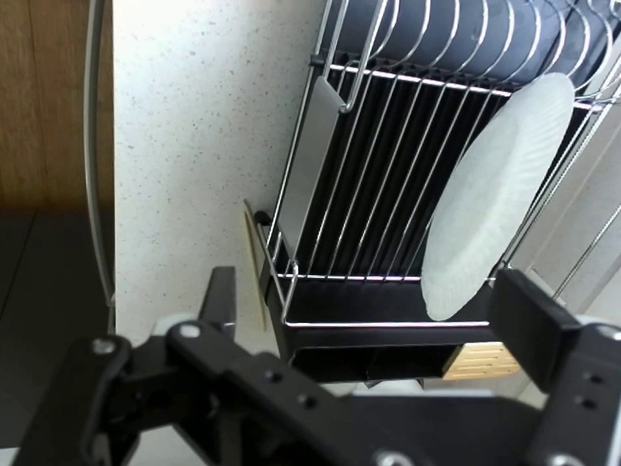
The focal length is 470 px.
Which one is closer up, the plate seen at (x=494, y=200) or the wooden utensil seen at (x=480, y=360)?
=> the plate
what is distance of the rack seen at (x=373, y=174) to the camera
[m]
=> 0.48 metres
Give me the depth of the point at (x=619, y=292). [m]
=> 0.66 metres
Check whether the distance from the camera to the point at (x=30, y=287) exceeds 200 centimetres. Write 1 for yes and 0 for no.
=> 0
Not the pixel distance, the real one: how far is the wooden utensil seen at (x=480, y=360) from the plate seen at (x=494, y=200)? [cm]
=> 26 centimetres
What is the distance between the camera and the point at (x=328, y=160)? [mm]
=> 452 millimetres
